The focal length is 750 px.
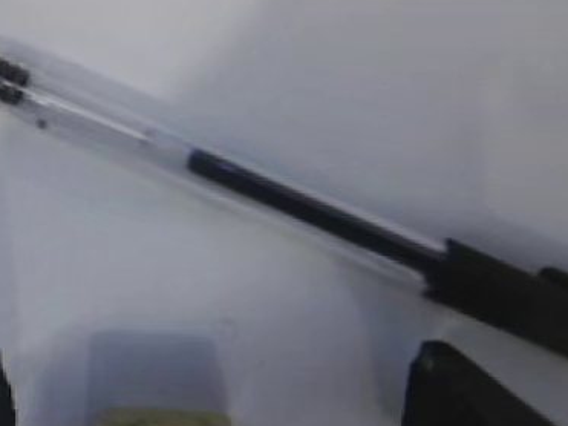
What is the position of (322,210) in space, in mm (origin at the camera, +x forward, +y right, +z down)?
(125, 6, 0)

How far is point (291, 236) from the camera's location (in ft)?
0.423

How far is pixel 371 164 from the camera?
129 mm

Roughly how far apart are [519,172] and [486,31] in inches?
0.95

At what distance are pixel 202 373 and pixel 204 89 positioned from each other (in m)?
0.049

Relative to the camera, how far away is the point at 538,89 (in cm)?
13.0

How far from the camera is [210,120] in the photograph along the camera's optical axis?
12.8 centimetres

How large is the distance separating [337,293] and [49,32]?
0.067 m

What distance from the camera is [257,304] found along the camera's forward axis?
129 millimetres

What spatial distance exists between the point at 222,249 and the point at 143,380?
0.088 ft

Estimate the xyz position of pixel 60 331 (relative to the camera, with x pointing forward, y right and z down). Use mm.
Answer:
(128, -39, 21)

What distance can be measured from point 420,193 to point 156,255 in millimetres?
46

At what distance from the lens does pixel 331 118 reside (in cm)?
12.9

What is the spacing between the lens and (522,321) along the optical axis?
4.85 inches

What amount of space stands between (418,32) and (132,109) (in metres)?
0.050

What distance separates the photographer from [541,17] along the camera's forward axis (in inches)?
5.09

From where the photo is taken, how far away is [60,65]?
5.02 inches

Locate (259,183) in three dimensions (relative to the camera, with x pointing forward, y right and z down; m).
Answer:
(0.125, -0.004, -0.005)
